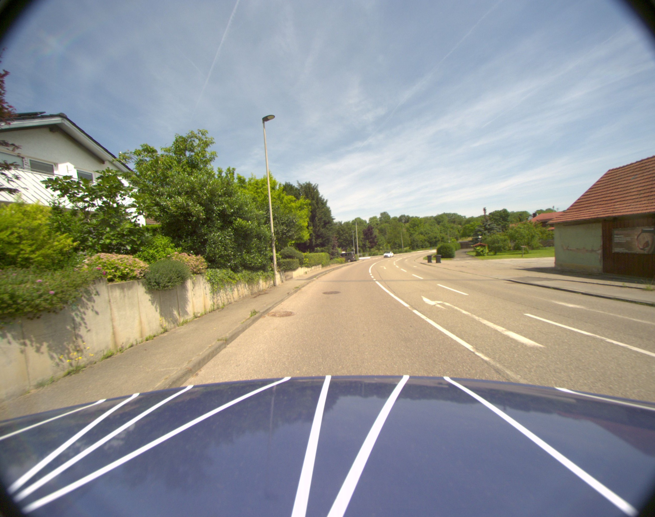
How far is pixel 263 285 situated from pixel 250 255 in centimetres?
216

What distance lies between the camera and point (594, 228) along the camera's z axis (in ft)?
51.5

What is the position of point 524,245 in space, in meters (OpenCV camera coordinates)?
(32.39, -2.60, 38.12)

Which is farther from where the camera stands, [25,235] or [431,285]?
[431,285]

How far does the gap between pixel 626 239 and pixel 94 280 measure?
23.3 metres

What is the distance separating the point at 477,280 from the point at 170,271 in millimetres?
15776

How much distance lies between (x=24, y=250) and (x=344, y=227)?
76355mm

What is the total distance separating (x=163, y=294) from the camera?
14.1 feet

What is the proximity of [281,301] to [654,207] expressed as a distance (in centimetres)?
2021

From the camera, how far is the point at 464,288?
11.3 meters

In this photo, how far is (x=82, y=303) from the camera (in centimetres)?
319

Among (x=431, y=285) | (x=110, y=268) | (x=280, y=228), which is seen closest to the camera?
(x=110, y=268)

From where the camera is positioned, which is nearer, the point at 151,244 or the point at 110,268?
the point at 110,268

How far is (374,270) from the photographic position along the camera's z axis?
78.5 ft

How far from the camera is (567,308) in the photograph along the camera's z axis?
7.11 meters

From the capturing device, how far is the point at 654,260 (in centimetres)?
1217

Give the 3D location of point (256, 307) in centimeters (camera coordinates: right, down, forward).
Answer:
(-233, 149, 746)

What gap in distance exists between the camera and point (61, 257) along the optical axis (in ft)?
11.8

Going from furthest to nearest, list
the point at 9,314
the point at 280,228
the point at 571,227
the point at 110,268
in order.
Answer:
the point at 571,227, the point at 280,228, the point at 110,268, the point at 9,314

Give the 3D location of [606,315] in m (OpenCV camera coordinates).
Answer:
(7.55, 1.48, 6.26)

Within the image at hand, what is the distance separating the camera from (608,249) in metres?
14.7

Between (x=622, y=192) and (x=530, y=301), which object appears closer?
(x=530, y=301)

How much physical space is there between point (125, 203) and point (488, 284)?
50.7 ft
